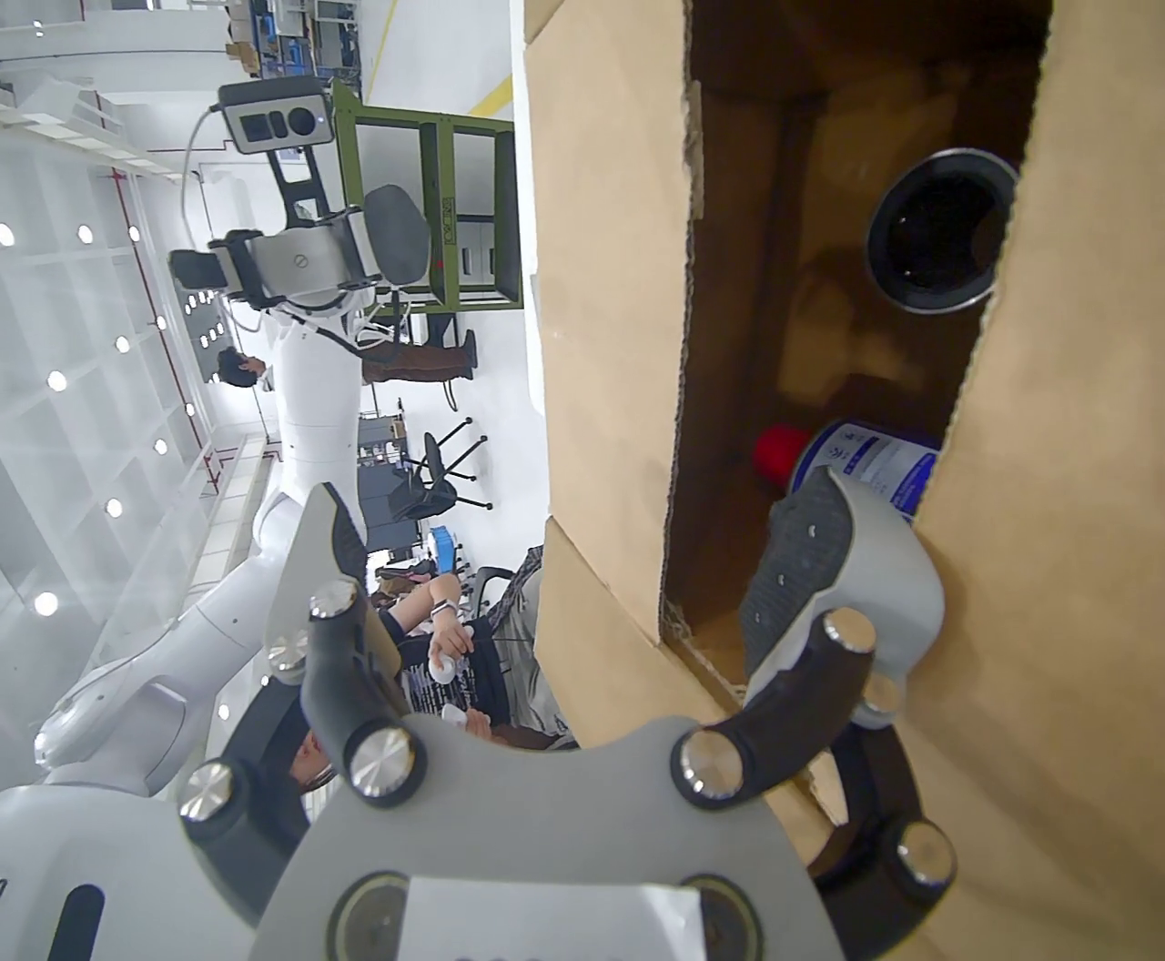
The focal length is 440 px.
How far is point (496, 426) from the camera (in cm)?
293.9
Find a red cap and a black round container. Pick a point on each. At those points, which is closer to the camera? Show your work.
Red cap: at (778, 450), depth ≈ 23.9 cm
Black round container: at (942, 231), depth ≈ 16.4 cm
Depths: 16.4 < 23.9
Closer: black round container
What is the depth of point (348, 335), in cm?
39.6
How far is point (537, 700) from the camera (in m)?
1.02
